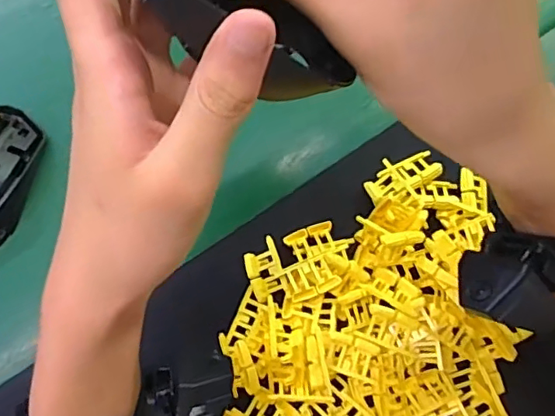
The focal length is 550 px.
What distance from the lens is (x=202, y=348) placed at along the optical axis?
14.37 inches

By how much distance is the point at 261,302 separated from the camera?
0.378 meters

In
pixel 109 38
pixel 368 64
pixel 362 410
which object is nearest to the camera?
pixel 109 38

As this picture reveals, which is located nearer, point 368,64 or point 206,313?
point 368,64

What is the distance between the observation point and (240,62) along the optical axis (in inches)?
6.55

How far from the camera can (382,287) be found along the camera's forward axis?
0.388m

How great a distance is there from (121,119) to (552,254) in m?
0.212

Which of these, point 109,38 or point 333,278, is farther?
point 333,278

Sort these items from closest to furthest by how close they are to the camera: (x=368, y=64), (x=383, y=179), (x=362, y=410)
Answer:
(x=368, y=64)
(x=362, y=410)
(x=383, y=179)

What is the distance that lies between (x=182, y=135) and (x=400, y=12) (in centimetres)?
8.3

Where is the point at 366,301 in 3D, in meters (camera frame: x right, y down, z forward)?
(0.062, 0.066, 0.382)

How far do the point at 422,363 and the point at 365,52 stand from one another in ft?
0.819

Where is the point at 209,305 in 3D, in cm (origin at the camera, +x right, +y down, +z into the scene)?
(-4.7, 6.8, 37.5)

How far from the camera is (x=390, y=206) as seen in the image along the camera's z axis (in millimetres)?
379

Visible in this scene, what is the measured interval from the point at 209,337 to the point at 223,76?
0.241 m

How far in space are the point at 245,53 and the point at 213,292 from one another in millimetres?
240

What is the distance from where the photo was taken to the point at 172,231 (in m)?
0.187

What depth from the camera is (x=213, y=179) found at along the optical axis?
184mm

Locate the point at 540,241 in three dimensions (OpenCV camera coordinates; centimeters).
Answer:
(12.8, 1.7, 27.0)

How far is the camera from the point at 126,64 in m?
0.178

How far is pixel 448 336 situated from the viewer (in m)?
0.370

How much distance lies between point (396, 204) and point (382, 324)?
83 millimetres

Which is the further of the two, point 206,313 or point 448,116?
point 206,313
